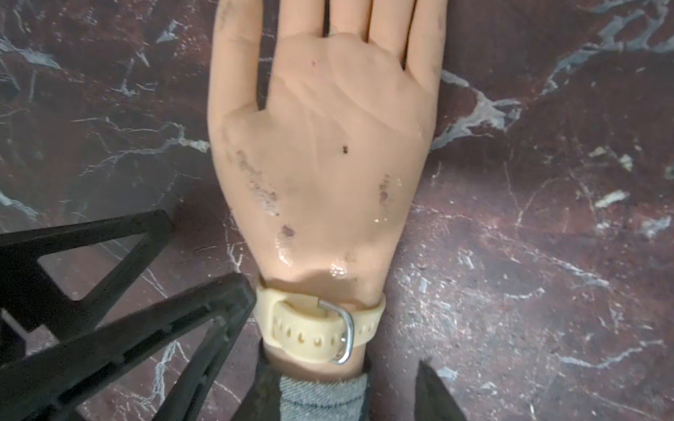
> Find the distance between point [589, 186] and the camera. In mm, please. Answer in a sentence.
The distance from the camera to point [589, 186] is 138 mm.
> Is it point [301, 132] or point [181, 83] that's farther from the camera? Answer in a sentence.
Between point [301, 132] and point [181, 83], the object deeper in the scene is point [181, 83].
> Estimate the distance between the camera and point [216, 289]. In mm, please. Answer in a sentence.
The camera sees point [216, 289] at a depth of 133 mm.
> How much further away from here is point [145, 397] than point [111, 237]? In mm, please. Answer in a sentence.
Relative to the camera, point [145, 397] is deeper than point [111, 237] by 68 mm.
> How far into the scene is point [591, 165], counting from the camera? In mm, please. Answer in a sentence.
The camera depth at point [591, 165] is 136 mm.
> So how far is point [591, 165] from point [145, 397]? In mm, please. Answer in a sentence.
As the crow flies, point [591, 165] to point [145, 397] is 297 mm.
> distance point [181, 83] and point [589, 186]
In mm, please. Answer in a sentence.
A straight line from point [181, 83] to point [589, 186] would be 199 mm long.
